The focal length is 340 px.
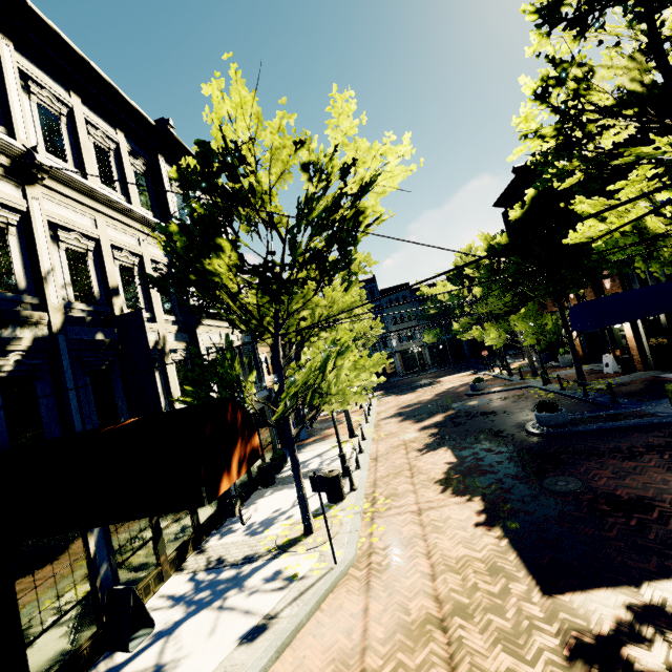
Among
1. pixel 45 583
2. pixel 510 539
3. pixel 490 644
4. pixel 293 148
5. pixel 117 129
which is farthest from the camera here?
pixel 117 129

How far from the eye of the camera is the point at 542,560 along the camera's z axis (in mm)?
6266

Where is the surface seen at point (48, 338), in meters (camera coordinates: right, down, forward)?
(-5.87, 0.05, 6.87)

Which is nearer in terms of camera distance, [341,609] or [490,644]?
[490,644]

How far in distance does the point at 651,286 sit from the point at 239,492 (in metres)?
19.3

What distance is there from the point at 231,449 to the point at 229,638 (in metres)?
3.74

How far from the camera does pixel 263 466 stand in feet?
44.4

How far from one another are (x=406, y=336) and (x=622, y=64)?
2980cm

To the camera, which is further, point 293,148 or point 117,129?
point 117,129

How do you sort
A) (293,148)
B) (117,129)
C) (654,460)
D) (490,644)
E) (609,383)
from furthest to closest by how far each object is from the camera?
(609,383) > (117,129) > (654,460) > (293,148) > (490,644)

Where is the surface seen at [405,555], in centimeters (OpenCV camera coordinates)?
(153, 482, 736)

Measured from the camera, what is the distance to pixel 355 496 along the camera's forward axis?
35.2 feet

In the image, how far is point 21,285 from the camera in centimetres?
676

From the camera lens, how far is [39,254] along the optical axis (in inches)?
280

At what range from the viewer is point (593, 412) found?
1305cm

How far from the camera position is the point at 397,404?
25.6 metres

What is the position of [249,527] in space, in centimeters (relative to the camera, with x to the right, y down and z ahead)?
(-266, 589, 1033)

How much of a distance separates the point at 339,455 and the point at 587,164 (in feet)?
38.6

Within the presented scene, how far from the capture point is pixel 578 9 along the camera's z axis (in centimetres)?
867

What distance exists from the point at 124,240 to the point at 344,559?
10323 mm

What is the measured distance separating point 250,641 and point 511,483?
7.41 metres

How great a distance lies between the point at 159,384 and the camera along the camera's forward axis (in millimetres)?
9992

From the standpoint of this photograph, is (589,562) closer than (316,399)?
Yes
